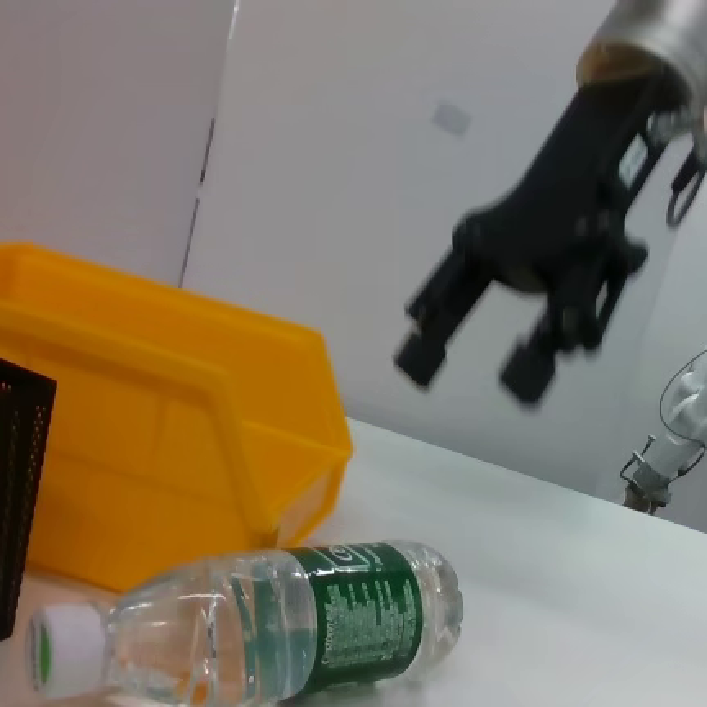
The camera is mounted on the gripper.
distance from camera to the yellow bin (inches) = 16.7
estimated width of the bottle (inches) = 2.2
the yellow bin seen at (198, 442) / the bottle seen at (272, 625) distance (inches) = 3.6
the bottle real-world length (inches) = 6.8
